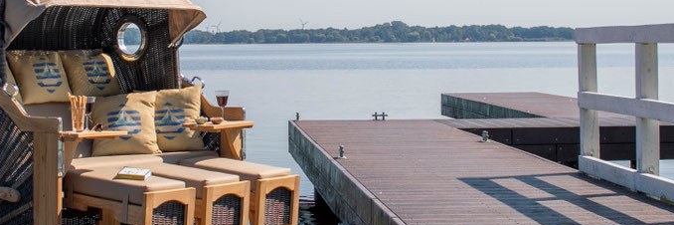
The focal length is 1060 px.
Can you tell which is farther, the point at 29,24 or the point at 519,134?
the point at 519,134

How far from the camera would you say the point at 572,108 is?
48.1 ft

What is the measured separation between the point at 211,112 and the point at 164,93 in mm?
307

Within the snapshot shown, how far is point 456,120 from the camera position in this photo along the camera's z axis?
40.1 feet

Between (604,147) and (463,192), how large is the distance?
482 cm

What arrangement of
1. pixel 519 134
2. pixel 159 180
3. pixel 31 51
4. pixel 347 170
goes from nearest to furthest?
pixel 159 180 → pixel 31 51 → pixel 347 170 → pixel 519 134

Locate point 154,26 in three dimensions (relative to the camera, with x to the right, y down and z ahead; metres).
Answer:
(-1.13, -0.53, 6.51)

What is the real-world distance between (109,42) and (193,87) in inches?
32.6

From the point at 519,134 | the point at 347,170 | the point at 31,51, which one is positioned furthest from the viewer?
the point at 519,134

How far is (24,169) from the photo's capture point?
4995 mm

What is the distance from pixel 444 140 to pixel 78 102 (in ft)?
17.1

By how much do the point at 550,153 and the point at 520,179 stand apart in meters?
3.95

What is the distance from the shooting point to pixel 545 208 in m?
5.94

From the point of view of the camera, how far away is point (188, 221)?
4833 millimetres

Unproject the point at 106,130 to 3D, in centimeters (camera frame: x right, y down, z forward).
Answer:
(-120, 10, 546)

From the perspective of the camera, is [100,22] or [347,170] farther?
[347,170]

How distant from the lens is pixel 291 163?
1500 centimetres

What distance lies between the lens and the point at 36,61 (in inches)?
226

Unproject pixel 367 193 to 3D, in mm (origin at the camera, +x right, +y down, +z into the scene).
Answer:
(177, 476, 6240)

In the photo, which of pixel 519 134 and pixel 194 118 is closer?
pixel 194 118

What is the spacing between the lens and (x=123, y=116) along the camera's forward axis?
5693mm

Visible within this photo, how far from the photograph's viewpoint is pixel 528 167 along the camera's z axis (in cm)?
779

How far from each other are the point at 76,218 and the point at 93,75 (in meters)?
0.82
